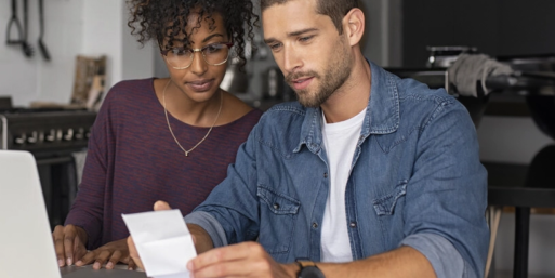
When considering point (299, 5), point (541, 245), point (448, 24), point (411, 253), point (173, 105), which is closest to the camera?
point (411, 253)

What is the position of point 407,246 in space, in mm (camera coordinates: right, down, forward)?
(190, 157, 1099)

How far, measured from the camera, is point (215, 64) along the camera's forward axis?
5.25ft

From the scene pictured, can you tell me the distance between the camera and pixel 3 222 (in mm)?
931

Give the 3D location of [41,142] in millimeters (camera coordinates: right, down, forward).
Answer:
(-955, 13, 3015)

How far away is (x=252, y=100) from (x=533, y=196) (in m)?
2.97

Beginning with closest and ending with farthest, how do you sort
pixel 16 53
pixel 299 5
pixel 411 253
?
pixel 411 253, pixel 299 5, pixel 16 53

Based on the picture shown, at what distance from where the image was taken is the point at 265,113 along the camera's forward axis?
5.02ft

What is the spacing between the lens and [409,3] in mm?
7728

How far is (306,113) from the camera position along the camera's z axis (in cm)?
144

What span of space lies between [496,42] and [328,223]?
21.0 ft

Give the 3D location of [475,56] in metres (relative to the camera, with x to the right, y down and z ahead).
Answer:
(0.56, -0.23, 2.11)

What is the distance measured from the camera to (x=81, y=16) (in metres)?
3.99

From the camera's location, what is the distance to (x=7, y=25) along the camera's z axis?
3579mm

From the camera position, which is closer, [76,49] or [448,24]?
[76,49]

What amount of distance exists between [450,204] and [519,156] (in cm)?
161

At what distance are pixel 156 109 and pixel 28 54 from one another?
217 centimetres

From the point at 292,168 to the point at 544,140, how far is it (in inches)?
77.9

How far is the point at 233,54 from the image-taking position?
182 centimetres

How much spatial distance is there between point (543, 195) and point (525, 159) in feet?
2.02

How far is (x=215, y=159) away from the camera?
168 centimetres

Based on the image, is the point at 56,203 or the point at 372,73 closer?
the point at 372,73

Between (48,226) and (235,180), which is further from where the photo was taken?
(235,180)
